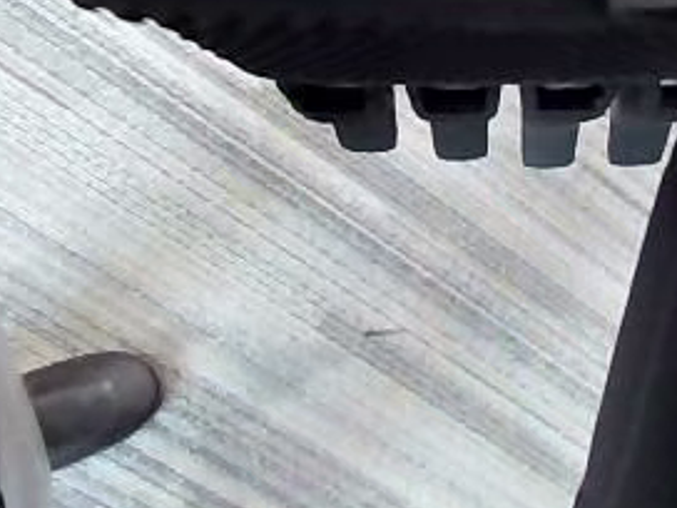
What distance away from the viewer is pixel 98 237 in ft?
1.859

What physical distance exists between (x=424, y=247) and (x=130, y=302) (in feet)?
0.707

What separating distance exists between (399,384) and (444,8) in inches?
21.58

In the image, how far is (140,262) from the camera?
1.866 feet

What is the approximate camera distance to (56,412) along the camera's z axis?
1.565 ft

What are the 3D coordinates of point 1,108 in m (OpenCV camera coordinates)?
(-0.221, -0.099, 0.569)

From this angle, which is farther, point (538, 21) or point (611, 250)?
point (611, 250)

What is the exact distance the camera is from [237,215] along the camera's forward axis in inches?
23.01

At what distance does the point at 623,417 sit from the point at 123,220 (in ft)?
1.776

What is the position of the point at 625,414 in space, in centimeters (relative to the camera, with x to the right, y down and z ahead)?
(2.3, 1.3, 5.8)

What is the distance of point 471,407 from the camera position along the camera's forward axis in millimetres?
592

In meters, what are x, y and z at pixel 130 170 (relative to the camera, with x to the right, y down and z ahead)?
(-0.143, -0.060, 0.577)

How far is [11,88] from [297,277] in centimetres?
22.9

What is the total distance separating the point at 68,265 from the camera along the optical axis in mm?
561

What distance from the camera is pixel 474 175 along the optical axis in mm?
623

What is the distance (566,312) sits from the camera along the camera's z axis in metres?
0.620

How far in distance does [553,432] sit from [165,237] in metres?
0.339

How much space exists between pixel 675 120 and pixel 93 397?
0.462m

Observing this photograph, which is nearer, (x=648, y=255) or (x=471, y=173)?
(x=648, y=255)

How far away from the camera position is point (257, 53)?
75 mm

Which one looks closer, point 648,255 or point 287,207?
point 648,255
